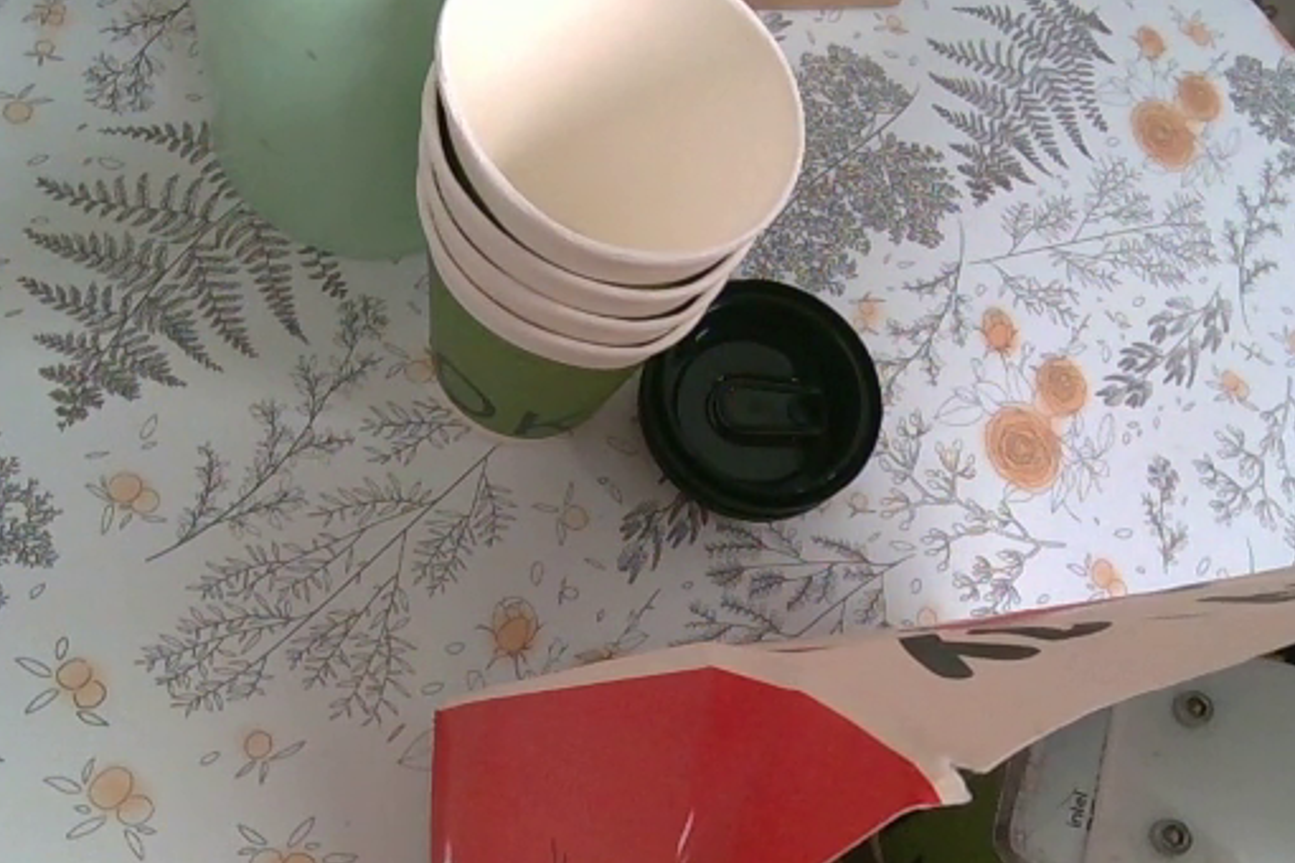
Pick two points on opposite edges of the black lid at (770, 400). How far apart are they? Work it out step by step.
Actual size: about 9.1 cm
Edge pixels: (681, 487), (849, 325)
Size in the image = sqrt((849 - 681)^2 + (487 - 325)^2) = 233 px
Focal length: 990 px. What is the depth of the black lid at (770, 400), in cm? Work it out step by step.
Distance = focal length * actual size / size in the image = 990 * 9.1 / 233 = 38.7 cm
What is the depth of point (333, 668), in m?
0.33
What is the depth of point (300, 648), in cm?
32.6
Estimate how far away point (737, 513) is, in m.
0.37
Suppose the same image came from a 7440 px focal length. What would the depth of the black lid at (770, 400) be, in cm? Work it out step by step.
Distance = focal length * actual size / size in the image = 7440 * 9.1 / 233 = 290.6 cm
